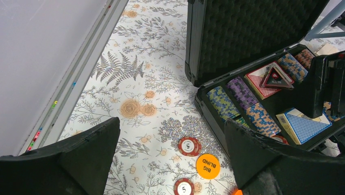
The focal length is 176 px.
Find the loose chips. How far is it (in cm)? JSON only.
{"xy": [189, 146], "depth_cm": 36.4}
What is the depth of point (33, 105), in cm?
39.7
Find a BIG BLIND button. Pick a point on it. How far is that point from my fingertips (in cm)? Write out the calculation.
Where the fingertips would meet: at (170, 121), depth ≈ 14.9 cm
BIG BLIND button: at (208, 166), depth ≈ 35.2 cm
Ahead = object depth − fingertip depth = 35.2 − 14.9 = 20.3 cm
Right of the fingertips ≈ 7.2 cm
Down from the fingertips ≈ 11.7 cm
Straight-line distance = √(ahead² + right² + down²) = √(20.3² + 7.2² + 11.7²) = 24.5 cm
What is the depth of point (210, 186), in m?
0.339
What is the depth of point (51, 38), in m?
0.398
